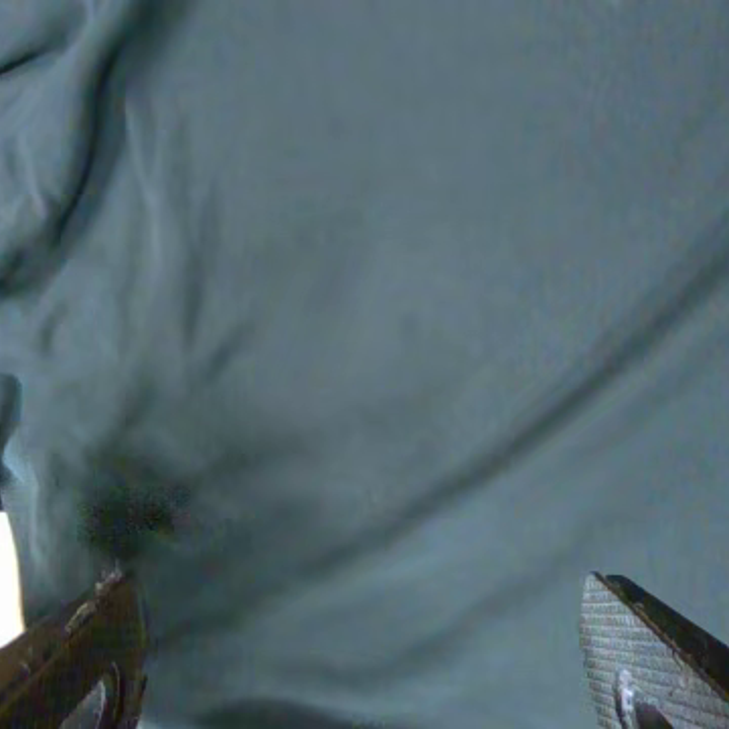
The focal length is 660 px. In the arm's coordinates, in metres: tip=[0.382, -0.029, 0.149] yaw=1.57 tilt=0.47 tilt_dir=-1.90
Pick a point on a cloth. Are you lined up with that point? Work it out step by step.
Cloth: pixel (507, 304)
Where the gripper would land: (576, 347)
Gap right in the picture ≈ -0.026 m
Gap up in the picture ≈ 0.013 m
Picture right, in the arm's axes = (cos(yaw), sin(yaw)) = (cos(1.57), sin(1.57)) = (0.001, 1.000)
Picture up, in the arm's axes = (-sin(yaw), cos(yaw)) = (-1.000, 0.001)
Move = gap right × picture right + gap up × picture up = -0.026 × (0.001, 1.000) + 0.013 × (-1.000, 0.001) = (-0.013, -0.026) m
Goal = tip + move = (0.382, -0.029) + (-0.013, -0.026) = (0.369, -0.055) m
Distance to move = √((-0.013)² + (-0.026)²) = 0.029 m
Lined up (within 0.02 m)? 0.029 ≥ 0.02, so no
